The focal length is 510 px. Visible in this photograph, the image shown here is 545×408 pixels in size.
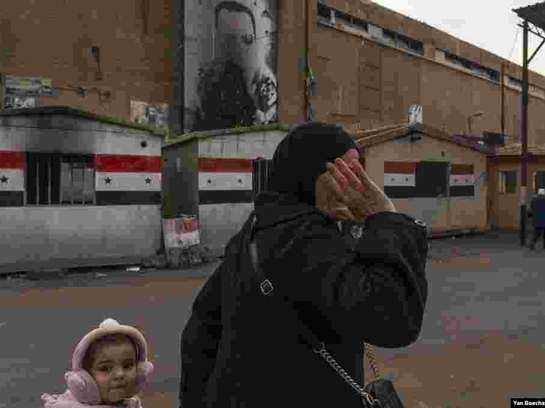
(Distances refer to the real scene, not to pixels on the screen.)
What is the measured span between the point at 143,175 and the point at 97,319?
18.4 ft

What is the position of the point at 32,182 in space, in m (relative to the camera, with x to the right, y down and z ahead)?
(-5.24, -0.47, 11.01)

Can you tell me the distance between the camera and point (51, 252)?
11.1 metres

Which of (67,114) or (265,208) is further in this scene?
(67,114)

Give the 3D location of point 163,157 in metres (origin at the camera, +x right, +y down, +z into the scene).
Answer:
(-3.29, -1.41, 15.37)

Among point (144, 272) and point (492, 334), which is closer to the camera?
point (492, 334)

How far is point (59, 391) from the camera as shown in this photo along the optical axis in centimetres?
467

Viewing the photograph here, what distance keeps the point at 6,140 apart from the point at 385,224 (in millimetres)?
11018

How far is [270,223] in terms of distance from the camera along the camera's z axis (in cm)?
149

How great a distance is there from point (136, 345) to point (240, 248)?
1.34m

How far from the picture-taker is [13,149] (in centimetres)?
1069

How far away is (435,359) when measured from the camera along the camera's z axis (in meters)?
5.66

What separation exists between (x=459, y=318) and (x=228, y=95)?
22.2m

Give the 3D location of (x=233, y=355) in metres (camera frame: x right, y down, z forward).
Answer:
(-0.12, 0.46, 1.55)

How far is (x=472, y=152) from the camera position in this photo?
19.9 meters

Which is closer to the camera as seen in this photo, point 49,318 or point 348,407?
point 348,407

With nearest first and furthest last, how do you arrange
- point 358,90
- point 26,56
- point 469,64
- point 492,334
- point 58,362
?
point 58,362 → point 492,334 → point 26,56 → point 358,90 → point 469,64

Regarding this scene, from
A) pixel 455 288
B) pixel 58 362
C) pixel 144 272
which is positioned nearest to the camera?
pixel 58 362

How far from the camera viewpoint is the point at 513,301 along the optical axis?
864cm

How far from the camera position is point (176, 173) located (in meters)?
14.5

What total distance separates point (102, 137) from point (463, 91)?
1775 inches

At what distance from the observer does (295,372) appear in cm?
145

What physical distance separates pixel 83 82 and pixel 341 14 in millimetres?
19961
